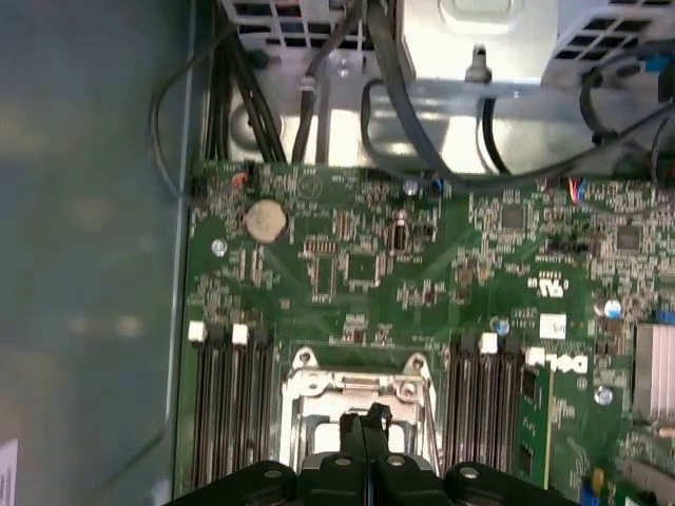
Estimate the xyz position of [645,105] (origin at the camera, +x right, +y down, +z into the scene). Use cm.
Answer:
(16.8, -8.3, 22.4)

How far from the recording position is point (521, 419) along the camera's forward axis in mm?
197

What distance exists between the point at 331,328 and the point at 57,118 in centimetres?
14.2

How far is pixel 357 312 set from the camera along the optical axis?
21.1 cm

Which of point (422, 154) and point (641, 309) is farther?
point (641, 309)

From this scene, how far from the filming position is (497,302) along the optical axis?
209mm

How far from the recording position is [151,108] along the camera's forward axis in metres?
0.172

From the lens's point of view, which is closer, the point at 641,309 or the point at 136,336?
the point at 136,336

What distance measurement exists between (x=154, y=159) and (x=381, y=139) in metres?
0.115

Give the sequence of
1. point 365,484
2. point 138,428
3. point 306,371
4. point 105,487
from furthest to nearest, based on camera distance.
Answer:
point 306,371, point 138,428, point 105,487, point 365,484

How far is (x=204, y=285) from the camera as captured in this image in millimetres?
212

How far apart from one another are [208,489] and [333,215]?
142 millimetres

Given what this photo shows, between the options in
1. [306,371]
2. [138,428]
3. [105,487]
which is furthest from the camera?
[306,371]

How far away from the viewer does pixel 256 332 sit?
0.194 metres

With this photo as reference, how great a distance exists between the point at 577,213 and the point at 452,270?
0.069m

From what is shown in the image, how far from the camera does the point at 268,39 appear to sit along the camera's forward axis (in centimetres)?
21.3

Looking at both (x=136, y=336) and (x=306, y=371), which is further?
(x=306, y=371)

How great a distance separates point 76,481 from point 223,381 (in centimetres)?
7.9

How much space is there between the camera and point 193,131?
0.214m

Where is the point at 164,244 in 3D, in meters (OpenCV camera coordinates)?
(-0.079, -0.007, 0.192)

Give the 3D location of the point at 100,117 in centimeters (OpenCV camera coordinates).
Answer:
(-7.9, -4.8, 13.9)

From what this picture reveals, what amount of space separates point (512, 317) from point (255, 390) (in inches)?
5.26

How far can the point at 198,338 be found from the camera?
194mm
